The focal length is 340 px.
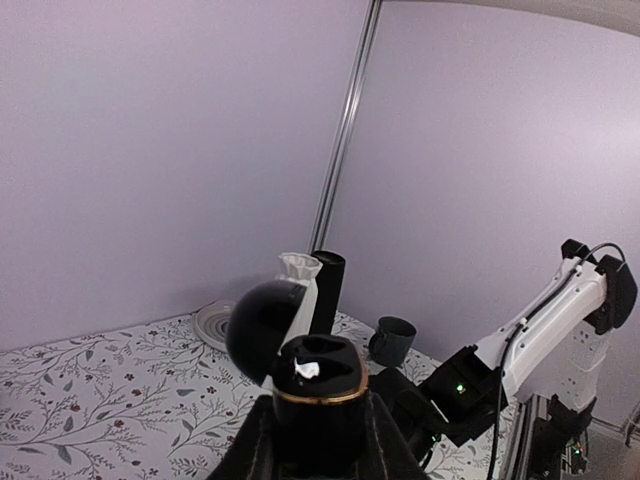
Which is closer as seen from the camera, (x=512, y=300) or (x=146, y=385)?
(x=146, y=385)

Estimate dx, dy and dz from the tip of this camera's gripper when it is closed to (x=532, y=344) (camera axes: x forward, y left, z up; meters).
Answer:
(0.200, -0.224, -0.061)

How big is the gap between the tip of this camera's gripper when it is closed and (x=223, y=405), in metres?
0.476

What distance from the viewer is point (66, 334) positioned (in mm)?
498

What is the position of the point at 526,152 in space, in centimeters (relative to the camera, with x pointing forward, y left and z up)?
(67.5, -48.7, 19.3)

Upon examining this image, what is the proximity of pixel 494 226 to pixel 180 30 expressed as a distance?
2.570 ft

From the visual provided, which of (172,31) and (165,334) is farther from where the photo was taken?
(165,334)

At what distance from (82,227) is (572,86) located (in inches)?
41.29

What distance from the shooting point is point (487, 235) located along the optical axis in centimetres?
74.5

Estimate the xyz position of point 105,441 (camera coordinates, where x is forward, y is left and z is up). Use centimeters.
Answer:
(34.0, 28.4, -27.6)

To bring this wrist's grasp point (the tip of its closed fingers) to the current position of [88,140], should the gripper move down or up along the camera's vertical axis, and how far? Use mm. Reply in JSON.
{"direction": "up", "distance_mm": 205}

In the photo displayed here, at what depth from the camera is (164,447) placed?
1.216 feet

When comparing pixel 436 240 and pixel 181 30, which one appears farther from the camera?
pixel 436 240

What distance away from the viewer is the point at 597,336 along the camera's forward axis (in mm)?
341

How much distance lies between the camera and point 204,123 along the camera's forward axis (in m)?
0.616

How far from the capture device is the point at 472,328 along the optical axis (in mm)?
772

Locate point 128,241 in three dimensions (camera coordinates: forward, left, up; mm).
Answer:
(566, 348, -11)

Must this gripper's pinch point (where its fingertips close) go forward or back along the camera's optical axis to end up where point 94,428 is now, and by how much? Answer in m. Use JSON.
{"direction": "forward", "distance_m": 0.259}

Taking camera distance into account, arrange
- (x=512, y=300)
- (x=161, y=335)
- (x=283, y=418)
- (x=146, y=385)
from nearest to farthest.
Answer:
(x=283, y=418)
(x=146, y=385)
(x=161, y=335)
(x=512, y=300)

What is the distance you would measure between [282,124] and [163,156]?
313 millimetres

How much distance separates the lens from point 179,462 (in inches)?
14.02

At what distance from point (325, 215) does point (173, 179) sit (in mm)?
504

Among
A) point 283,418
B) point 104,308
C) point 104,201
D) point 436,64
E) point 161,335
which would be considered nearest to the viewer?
point 283,418

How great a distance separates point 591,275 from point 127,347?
730mm

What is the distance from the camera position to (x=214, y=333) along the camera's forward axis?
667 millimetres

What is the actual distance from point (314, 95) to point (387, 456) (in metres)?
0.873

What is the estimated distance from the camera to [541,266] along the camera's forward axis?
66.9cm
